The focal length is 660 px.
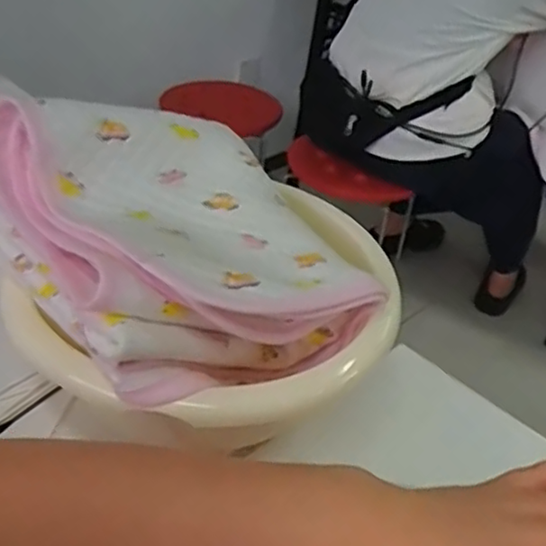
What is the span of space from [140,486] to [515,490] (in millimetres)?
171

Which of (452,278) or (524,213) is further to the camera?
(452,278)

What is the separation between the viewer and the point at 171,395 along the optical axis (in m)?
0.330

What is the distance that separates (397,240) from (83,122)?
1382 mm

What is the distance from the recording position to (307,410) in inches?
14.08

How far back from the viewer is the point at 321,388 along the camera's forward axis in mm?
361

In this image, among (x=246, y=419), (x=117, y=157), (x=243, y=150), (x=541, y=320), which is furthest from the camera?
(x=541, y=320)

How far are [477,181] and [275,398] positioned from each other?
4.503 ft

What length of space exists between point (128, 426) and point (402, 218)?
1.446 m

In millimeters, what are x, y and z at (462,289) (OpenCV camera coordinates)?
(512, 47, 1820)

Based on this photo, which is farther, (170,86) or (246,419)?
(170,86)

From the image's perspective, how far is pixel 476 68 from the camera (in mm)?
1282

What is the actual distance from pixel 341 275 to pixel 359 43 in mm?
1030

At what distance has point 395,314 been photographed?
1.337 feet

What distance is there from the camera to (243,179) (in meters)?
0.439

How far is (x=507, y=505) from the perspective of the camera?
0.940 feet

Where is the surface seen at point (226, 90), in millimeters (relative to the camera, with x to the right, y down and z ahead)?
(-106, -410, 1492)

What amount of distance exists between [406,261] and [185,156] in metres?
1.408

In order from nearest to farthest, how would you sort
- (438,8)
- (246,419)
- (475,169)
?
(246,419) → (438,8) → (475,169)

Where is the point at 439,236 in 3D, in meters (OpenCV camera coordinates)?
(0.494, -0.107, 2.009)

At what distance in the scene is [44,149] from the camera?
37.4cm

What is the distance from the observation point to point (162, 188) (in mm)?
406

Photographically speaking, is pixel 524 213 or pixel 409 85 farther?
pixel 524 213
